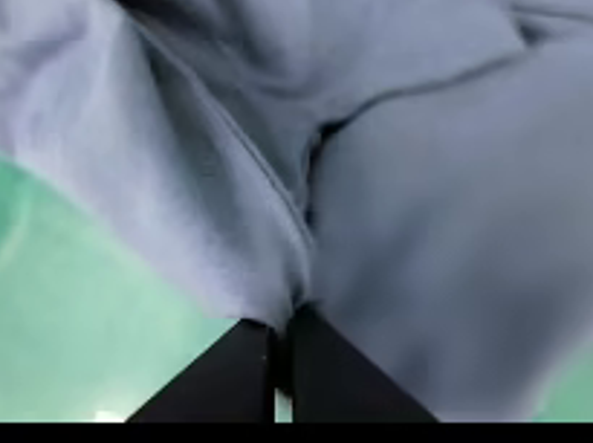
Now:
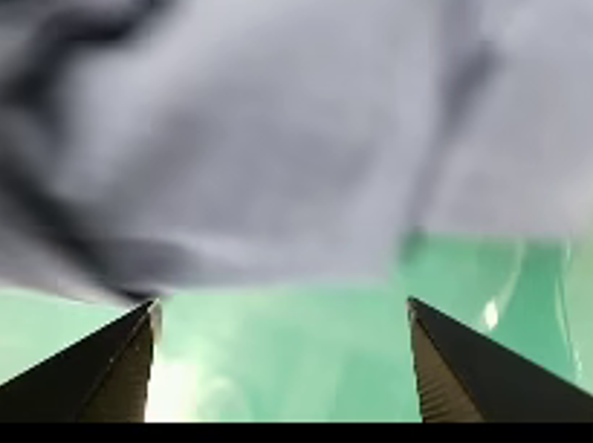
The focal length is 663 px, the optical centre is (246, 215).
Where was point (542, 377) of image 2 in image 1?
on the gripper
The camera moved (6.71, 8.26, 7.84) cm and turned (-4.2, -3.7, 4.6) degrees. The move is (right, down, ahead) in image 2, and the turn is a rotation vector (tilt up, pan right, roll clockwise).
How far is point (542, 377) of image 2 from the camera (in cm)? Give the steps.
Match in image 1: it moves with the camera, so can't triangulate
Depth ≈ 12.4 cm
